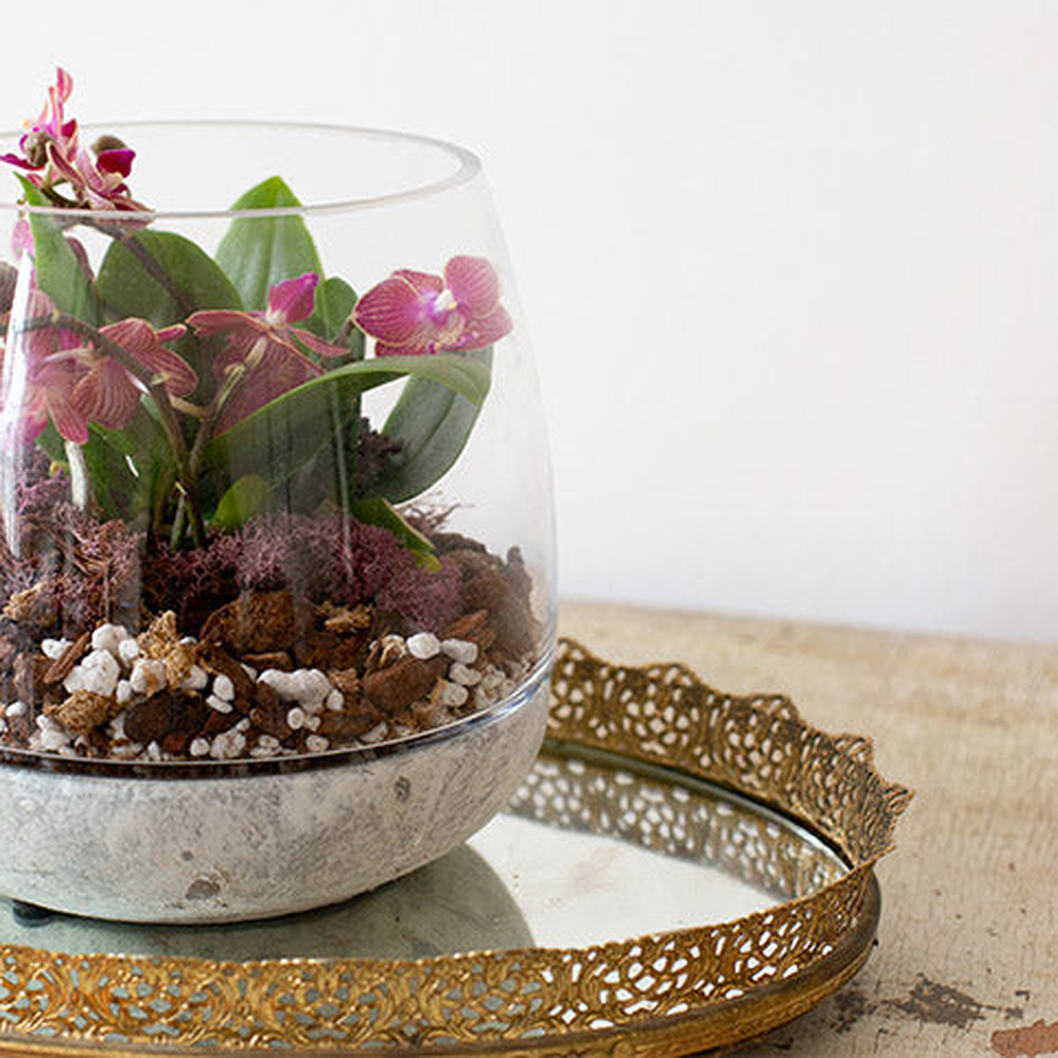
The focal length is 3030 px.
Q1. How far from the camera would you say the green leaf at [325, 415] is?
A1. It's roughly 812 mm from the lens.

Q2. Which one's nearer, the surface at [1015, 688] or the pink orchid flower at [75, 374]?
A2. The pink orchid flower at [75, 374], it seems.

Q3. The surface at [690, 817] — depth?
A3. About 987 mm from the camera.

Q4. What is the depth value of the glass terrarium?
A4. Estimated at 814 mm.

